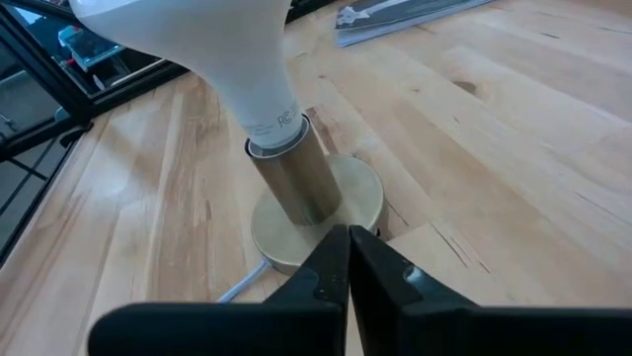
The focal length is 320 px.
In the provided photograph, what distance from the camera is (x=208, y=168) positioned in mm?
332

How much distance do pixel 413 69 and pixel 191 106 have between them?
31.4 centimetres

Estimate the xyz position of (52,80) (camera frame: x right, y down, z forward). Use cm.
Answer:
(-44.9, -16.7, 54.1)

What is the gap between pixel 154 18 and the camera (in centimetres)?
9.8

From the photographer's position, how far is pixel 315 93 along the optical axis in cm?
36.5

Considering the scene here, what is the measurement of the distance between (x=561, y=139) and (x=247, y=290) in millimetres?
228

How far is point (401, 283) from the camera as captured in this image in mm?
65

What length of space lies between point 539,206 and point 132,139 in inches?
18.95

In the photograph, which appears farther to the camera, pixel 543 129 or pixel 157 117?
pixel 157 117

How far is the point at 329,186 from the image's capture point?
0.20 metres

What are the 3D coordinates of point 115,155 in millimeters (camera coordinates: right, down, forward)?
(-276, -32, 438)

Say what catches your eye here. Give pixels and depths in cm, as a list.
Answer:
- socket [304,183]: 18.5 cm

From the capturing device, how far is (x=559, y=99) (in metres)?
0.23

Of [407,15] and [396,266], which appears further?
[407,15]

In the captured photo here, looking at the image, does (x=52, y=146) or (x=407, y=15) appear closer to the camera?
(x=407, y=15)

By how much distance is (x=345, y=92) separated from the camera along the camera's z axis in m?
0.34

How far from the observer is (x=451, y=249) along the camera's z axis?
0.18 metres

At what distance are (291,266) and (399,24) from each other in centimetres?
35.1
